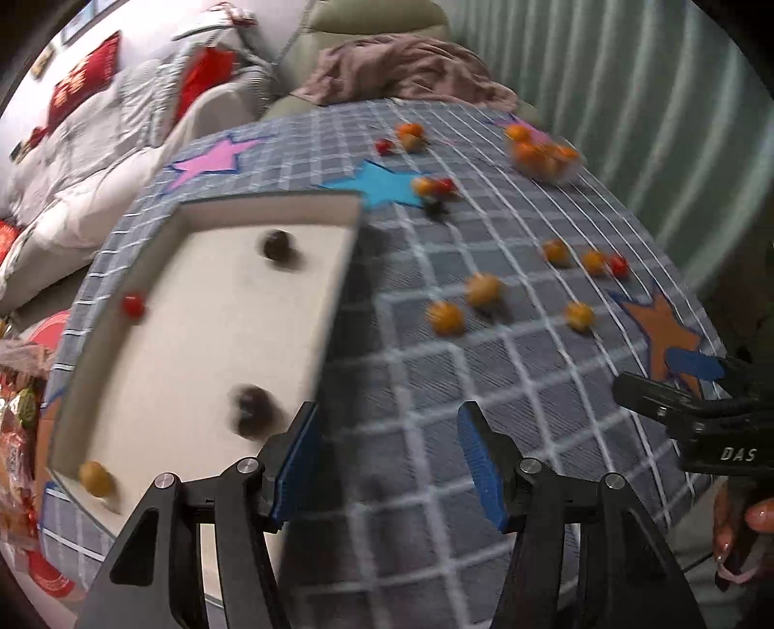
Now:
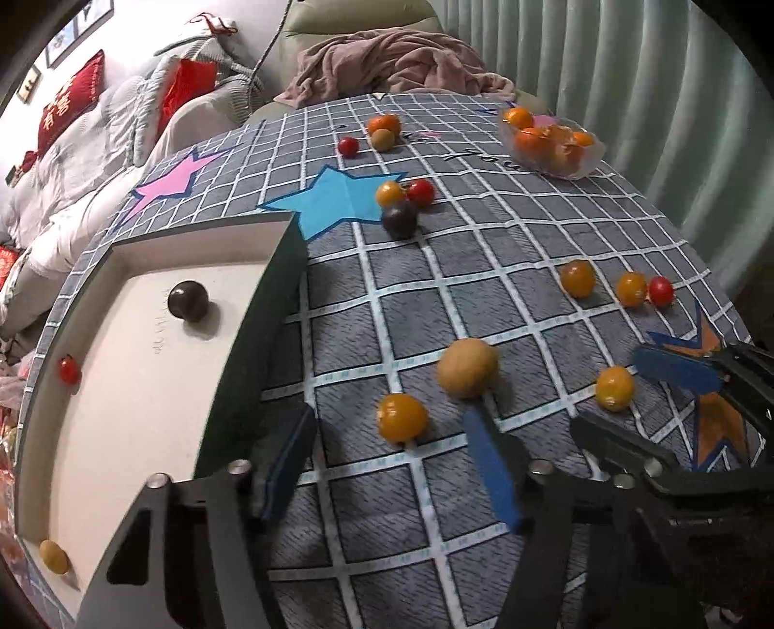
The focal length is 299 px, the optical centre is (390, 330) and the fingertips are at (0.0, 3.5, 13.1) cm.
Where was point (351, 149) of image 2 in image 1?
[386, 149]
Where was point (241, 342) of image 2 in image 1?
[336, 276]
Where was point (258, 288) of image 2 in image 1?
[344, 240]
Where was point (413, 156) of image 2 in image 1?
[435, 159]
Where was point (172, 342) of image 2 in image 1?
[260, 276]
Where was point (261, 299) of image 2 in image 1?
[346, 248]
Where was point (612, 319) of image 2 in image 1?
[579, 280]
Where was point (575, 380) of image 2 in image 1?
[552, 310]
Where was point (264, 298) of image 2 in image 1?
[347, 247]
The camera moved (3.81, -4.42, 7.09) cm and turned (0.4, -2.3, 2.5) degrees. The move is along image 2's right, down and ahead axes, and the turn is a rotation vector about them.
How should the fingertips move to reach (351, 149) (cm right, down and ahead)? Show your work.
In image 1: (386, 149)
Lens distortion: too large to triangulate
Estimated depth ≈ 26.9 cm
Right of the camera ≈ -4.1 cm
Down from the camera ≈ -18.9 cm
Offset = (right, down, depth) - fingertips = (-4.1, -18.9, 26.9) - (0.0, 3.5, 13.1) = (-4.1, -22.4, 13.8) cm
Would closing now pinch that exact spot? no
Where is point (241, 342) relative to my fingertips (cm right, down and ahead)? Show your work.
In image 1: (336, 276)
Lens distortion: too large to triangulate
Estimated depth ≈ 11.4 cm
Right of the camera ≈ -6.2 cm
Down from the camera ≈ 0.5 cm
Offset = (right, down, depth) - fingertips = (-6.2, 0.5, 11.4) - (0.0, 3.5, 13.1) = (-6.2, -3.0, -1.7) cm
Would closing now pinch that exact spot? no
